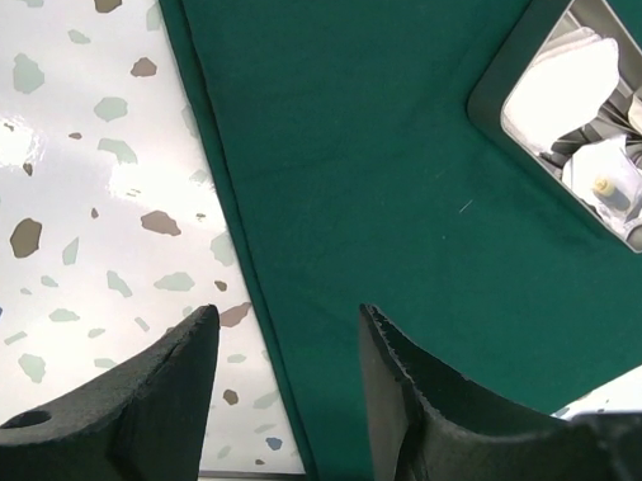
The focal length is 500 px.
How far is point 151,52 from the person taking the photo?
21.6 centimetres

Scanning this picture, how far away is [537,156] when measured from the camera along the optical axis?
290 millimetres

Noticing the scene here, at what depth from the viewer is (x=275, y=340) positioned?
30.6 centimetres

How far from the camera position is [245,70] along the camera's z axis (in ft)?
0.76

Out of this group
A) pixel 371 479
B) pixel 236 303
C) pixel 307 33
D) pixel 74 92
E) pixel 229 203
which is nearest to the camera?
pixel 74 92

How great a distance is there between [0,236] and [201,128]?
10.4 centimetres

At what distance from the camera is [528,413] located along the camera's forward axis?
0.07 metres

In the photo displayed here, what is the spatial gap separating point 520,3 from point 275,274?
0.677ft

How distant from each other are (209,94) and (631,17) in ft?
0.89

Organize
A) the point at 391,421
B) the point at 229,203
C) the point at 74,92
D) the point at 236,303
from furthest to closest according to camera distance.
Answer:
1. the point at 236,303
2. the point at 229,203
3. the point at 74,92
4. the point at 391,421

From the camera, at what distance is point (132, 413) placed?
0.07 metres

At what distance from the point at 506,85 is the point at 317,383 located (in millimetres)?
219

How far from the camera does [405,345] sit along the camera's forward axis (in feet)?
0.36

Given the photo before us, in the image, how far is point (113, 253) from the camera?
9.71 inches

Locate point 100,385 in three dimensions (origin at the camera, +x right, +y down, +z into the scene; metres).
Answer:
(-0.039, 0.026, 0.087)

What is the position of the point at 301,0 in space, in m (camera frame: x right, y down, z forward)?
(-0.009, -0.113, 0.229)

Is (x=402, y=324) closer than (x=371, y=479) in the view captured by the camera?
Yes

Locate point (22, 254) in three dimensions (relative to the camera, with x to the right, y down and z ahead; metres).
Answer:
(-0.141, 0.007, 0.230)

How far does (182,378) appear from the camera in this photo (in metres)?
0.10

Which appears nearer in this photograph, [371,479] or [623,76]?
[623,76]

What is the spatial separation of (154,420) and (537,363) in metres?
0.41

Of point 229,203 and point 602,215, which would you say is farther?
point 602,215

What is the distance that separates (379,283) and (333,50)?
14.6 centimetres
